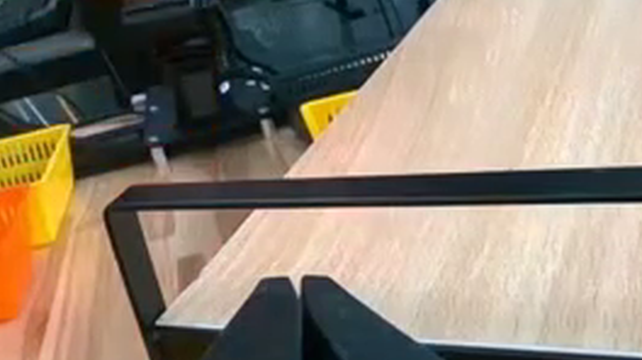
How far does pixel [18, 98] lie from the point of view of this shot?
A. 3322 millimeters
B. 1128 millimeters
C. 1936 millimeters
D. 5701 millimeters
B
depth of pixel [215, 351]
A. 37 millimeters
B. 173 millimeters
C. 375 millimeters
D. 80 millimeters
D
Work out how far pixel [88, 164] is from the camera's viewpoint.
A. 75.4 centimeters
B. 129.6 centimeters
A
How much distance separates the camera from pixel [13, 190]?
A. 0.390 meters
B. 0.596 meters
B
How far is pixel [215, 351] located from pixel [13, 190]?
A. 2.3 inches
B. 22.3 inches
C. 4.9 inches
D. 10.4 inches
B
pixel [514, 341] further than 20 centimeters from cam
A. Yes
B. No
B
